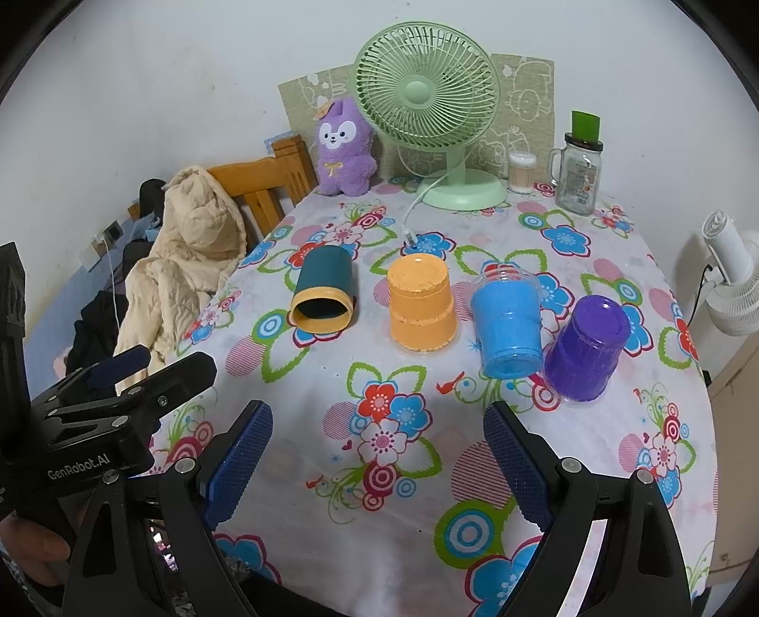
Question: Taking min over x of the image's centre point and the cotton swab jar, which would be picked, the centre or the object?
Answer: the centre

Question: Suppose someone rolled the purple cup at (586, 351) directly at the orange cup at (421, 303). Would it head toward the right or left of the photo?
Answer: left

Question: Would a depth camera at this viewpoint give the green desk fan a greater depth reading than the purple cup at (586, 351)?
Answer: yes

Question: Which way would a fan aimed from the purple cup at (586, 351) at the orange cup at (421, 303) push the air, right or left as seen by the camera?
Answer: left

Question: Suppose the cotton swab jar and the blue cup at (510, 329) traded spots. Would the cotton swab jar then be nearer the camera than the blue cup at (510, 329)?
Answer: yes

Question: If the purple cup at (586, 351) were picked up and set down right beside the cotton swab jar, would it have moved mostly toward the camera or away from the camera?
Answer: away from the camera

